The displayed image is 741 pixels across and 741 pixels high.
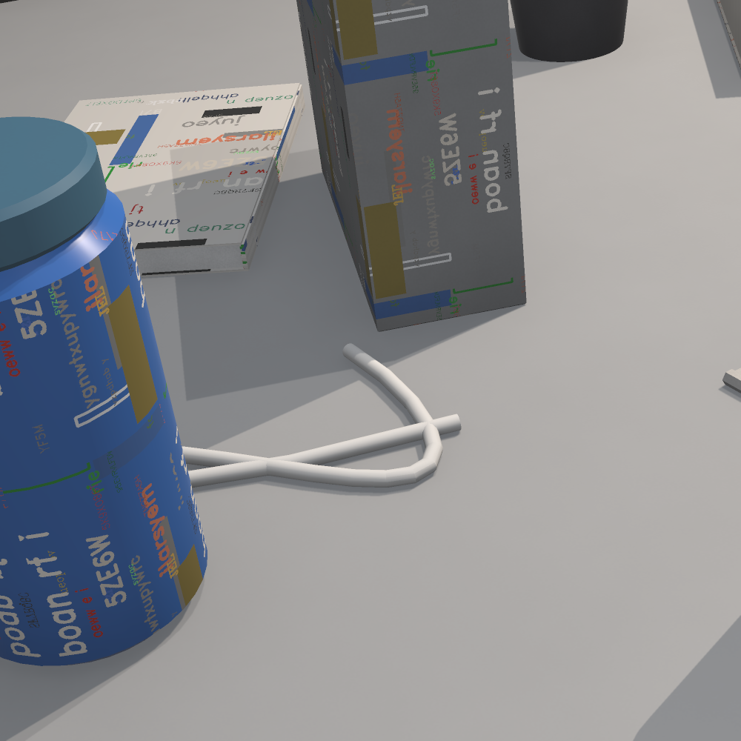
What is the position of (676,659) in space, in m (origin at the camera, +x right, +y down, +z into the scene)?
(0.082, 0.078, 0.351)

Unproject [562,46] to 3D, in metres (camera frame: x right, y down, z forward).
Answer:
(0.106, -0.179, 0.722)

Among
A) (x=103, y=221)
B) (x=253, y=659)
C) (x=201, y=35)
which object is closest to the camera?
(x=103, y=221)

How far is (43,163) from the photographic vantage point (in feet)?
1.057

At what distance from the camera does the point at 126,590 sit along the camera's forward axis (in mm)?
362

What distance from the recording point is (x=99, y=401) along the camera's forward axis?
334 millimetres

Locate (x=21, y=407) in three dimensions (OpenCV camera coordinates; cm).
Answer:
(-8.6, 0.9, 32.2)

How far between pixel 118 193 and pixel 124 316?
0.969ft

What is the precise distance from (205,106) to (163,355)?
0.227 m

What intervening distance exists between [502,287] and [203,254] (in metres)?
0.137

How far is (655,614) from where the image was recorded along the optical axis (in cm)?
36.6

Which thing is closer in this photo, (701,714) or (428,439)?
(701,714)

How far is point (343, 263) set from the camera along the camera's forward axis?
0.561 m

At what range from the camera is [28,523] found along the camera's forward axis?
13.41 inches

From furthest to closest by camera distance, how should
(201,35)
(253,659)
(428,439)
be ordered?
(201,35), (428,439), (253,659)

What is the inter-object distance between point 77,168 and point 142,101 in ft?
1.351

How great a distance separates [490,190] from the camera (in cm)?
48.6

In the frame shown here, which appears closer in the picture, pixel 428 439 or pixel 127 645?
pixel 127 645

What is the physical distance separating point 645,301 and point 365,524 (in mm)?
161

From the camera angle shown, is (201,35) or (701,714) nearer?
(701,714)

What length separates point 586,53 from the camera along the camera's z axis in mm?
724

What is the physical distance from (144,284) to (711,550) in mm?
284

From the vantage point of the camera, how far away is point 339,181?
55.5 cm
